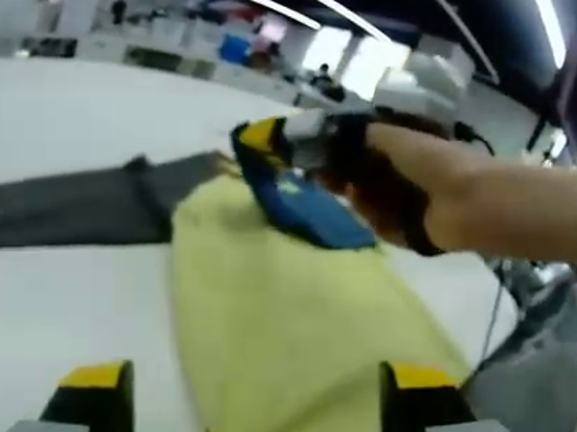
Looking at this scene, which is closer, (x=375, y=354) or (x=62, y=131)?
(x=375, y=354)

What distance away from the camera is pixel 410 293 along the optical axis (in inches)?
14.80

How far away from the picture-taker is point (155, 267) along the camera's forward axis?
0.226 meters

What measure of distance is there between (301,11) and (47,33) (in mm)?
6190

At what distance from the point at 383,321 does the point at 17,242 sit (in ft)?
1.214

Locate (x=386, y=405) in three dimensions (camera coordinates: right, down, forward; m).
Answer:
(0.038, 0.067, 0.085)

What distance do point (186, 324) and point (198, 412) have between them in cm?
6.3

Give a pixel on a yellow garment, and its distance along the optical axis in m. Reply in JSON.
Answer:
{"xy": [283, 332], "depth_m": 0.222}

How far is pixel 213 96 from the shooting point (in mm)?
841

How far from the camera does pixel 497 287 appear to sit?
24.38 inches

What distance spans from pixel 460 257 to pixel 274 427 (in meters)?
0.659

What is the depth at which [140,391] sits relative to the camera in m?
0.137

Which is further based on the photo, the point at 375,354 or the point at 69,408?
the point at 375,354

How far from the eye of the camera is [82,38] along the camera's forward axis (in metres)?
1.479

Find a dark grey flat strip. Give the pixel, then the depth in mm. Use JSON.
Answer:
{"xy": [25, 216], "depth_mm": 187}

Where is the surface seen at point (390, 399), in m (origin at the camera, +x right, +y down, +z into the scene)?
(0.038, 0.063, 0.083)

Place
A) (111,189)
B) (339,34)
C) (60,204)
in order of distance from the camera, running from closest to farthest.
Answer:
(60,204)
(111,189)
(339,34)

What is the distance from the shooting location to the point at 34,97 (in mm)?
381

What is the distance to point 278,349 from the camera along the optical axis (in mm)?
205
